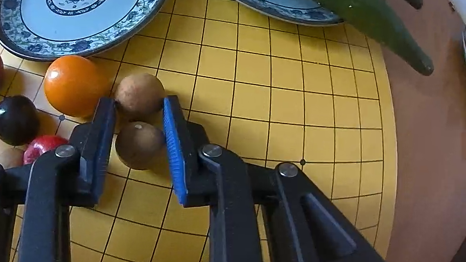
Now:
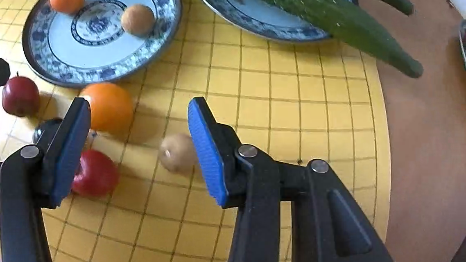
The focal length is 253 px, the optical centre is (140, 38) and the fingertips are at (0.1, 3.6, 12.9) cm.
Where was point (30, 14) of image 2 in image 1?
out of view
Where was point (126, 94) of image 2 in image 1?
[101, 71]
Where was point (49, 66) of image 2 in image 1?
[18, 37]
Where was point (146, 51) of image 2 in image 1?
[127, 23]
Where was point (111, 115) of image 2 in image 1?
[81, 96]
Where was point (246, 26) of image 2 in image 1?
[244, 0]
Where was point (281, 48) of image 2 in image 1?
[283, 29]
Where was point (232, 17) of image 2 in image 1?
out of view
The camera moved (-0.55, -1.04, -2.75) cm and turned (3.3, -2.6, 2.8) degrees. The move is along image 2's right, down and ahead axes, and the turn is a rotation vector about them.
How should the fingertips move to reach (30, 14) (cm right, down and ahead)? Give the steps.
Match in image 1: out of view, so can't triangulate
Depth ≈ 23.8 cm
Right of the camera ≈ -11.1 cm
Down from the camera ≈ -2.4 cm
From the fingertips = (right, down, depth) - fingertips = (-11.1, -2.4, 23.8) - (0.1, 3.6, 12.9) = (-11.2, -6.0, 10.9) cm
Would the fingertips close on that exact spot? no
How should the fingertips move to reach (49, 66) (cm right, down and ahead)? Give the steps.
Match in image 1: (18, 37)
Lens distortion: too large to triangulate
Depth ≈ 20.1 cm
Right of the camera ≈ -7.6 cm
Down from the camera ≈ 2.4 cm
From the fingertips = (right, down, depth) - fingertips = (-7.6, 2.4, 20.1) - (0.1, 3.6, 12.9) = (-7.7, -1.2, 7.2) cm
Would the fingertips close on that exact spot? no
